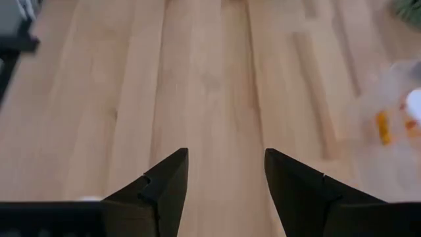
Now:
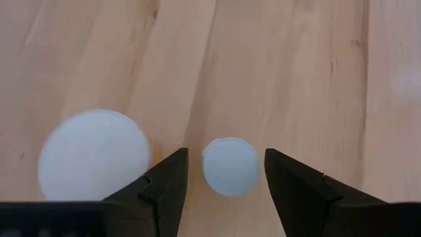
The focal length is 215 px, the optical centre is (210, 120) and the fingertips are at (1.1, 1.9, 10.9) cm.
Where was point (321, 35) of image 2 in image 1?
[227, 105]
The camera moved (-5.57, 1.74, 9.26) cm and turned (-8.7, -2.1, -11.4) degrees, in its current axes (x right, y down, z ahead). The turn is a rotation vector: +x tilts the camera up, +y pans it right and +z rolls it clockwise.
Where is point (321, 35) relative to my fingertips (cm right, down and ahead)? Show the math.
Match in image 1: (227, 105)
Lens distortion: small
Corrected for the turn = (227, 105) rotated by (8.7, 2.1, 11.4) degrees = (241, 76)
Disparity in x = 241 - 321 = -80 px
Pixels from centre = 241 - 210 = 31 px
Depth = (focal length × move right - pixels from centre × move ahead) / disparity = (215 × (-5.57) - 31 × 9.26) / (-80) = (-1197.55 - 287.06) / (-80) = -1484.61 / (-80) = 18.6 cm
Right of the camera = (x - centre x) × depth / focal length = (321 - 210) × 18.6 / 215 = 9.6 cm
Down from the camera = (y - centre y) × depth / focal length = (35 - 120) × 18.6 / 215 = -7.4 cm
Offset = (right, down, depth) - fingertips = (9.6, -7.4, 18.6) - (1.1, 1.9, 10.9) = (8.5, -9.3, 7.7) cm
Would closing now pinch that exact spot? no
